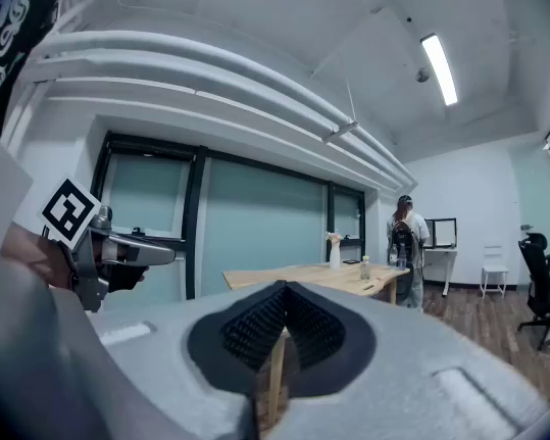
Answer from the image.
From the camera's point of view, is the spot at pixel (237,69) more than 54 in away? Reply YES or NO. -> NO
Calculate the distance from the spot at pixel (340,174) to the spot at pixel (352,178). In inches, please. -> approx. 12.0 in
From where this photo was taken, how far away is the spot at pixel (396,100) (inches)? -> approx. 74.4 in
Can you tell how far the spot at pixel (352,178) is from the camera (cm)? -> approx. 205.8 cm
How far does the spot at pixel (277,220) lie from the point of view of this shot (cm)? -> approx. 180.8 cm
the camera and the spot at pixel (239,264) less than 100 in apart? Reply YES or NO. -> YES
